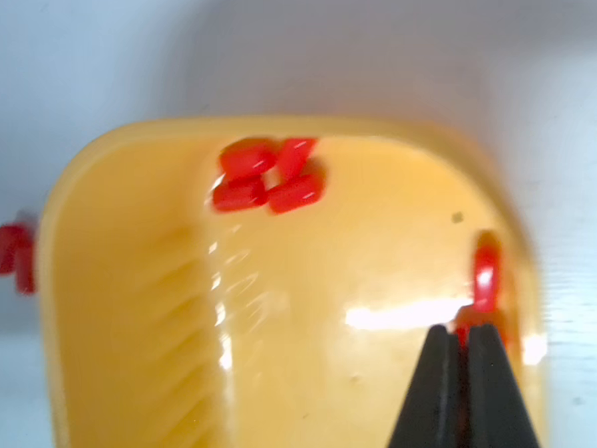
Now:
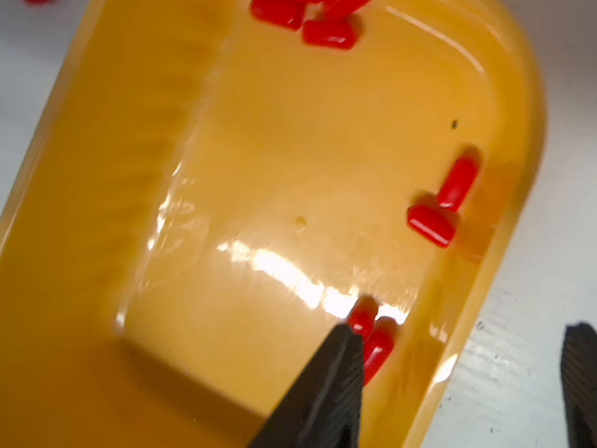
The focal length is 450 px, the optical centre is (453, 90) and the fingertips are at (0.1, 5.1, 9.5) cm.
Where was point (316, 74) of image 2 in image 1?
[305, 235]
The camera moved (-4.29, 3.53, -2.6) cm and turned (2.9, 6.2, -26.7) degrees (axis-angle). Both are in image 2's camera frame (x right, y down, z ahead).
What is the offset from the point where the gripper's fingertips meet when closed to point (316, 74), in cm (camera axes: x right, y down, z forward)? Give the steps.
Match in image 1: (305, 235)
Lens distortion: small
With the camera's turn undone = (305, 235) rotated by (-2.9, -6.2, 26.7) degrees = (189, 168)
Shift in x = 189 − 316 = -127 px
Pixels from centre = 189 − 453 = -264 px
Depth = (focal length × move right − pixels from centre × move ahead) / shift = (450 × (-4.29) − (-264) × (-2.6)) / (-127) = (-1930.5 − 686.4) / (-127) = -2616.9 / (-127) = 20.6 cm
Right of the camera = (x − centre x) × depth / focal length = (316 − 453) × 20.6 / 450 = -6.3 cm
Down from the camera = (y − centre y) × depth / focal length = (74 − 90) × 20.6 / 450 = -0.7 cm
From the fingertips = (right, down, depth) − fingertips = (-6.3, -0.7, 20.6) − (0.1, 5.1, 9.5) = (-6.4, -5.8, 11.1) cm
Between the fingers? no
